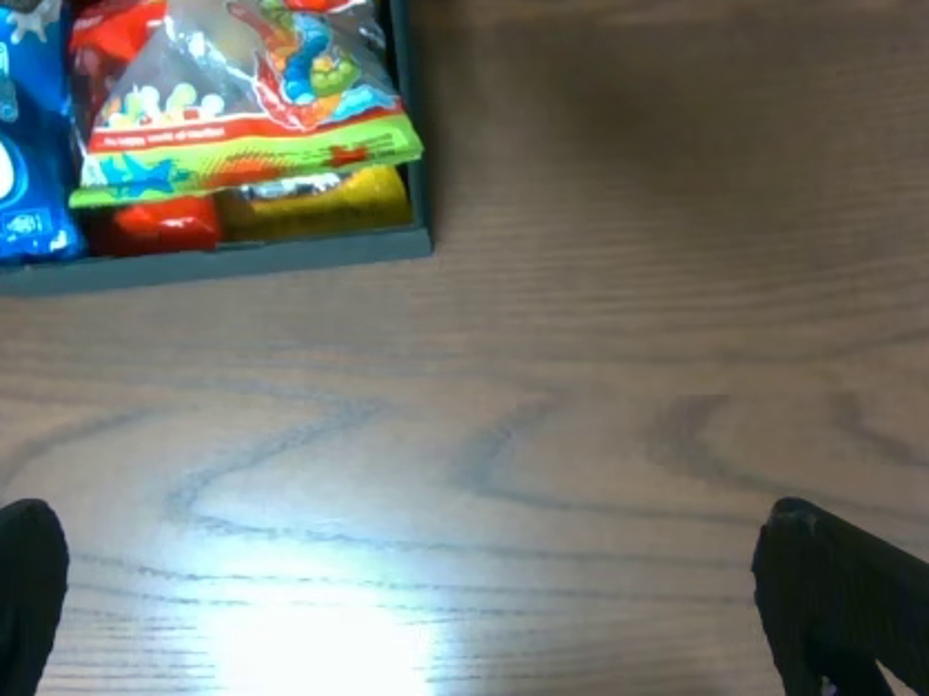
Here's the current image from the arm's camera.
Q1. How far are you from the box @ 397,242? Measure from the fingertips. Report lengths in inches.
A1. 8.0 inches

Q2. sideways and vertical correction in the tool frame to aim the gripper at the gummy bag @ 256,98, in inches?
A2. Left 2.1 inches, then up 1.1 inches

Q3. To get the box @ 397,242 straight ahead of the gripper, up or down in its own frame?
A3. Down

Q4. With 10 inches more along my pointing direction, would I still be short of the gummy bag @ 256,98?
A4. Nope

